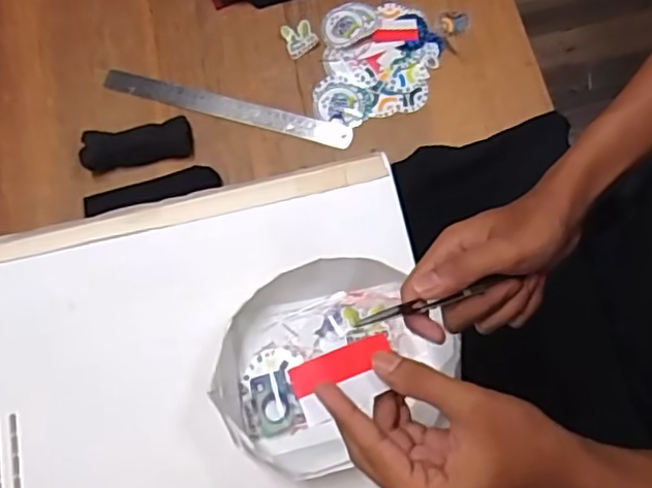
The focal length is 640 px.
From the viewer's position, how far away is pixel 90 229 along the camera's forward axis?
62.9 cm

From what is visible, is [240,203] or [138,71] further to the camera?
[138,71]

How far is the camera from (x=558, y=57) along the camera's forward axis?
5.254 ft

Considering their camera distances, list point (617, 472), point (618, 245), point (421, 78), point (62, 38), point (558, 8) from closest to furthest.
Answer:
point (617, 472)
point (618, 245)
point (421, 78)
point (62, 38)
point (558, 8)

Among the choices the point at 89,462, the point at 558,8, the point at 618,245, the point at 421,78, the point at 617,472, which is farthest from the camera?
the point at 558,8

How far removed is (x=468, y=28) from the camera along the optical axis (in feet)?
2.646

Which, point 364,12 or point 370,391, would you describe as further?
point 364,12

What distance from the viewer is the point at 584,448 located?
0.352m

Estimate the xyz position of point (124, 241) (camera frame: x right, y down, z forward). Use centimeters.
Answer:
(-17.7, -0.4, 61.7)

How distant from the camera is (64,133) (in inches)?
32.71

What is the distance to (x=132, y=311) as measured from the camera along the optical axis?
60.1 centimetres

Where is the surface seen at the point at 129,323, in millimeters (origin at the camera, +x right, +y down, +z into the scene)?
(-166, 67, 599)

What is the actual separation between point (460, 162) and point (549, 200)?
0.312m

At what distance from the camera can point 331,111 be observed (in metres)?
0.809

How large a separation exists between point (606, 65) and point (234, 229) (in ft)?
4.427

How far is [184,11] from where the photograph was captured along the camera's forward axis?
2.887ft

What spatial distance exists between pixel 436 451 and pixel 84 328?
351 millimetres

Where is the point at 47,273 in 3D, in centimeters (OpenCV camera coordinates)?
(-24.2, 2.4, 62.1)

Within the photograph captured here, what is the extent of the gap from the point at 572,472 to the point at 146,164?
634mm

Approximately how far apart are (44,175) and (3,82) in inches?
6.28

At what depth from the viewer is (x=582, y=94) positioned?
61.33 inches

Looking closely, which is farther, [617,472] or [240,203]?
[240,203]

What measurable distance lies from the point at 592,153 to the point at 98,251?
1.438 ft
